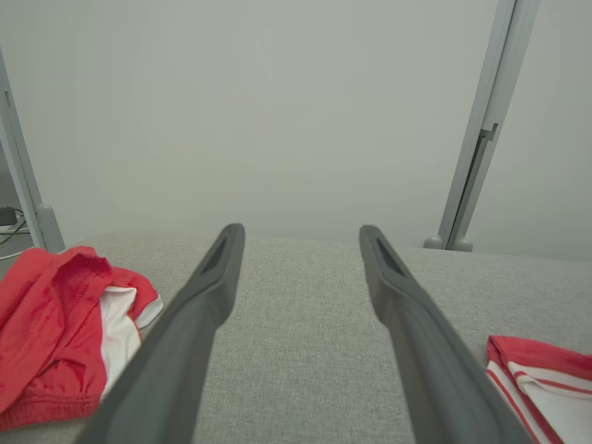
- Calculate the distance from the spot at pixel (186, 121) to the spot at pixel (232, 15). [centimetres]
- About 22.4 cm.
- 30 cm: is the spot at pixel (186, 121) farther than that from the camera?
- Yes.
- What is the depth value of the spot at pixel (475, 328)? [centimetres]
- Estimated at 26.2 cm.
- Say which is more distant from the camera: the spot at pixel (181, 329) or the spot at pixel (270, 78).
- The spot at pixel (270, 78), by depth.
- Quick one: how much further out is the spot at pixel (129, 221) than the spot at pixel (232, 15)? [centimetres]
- Just about 22.4 cm.
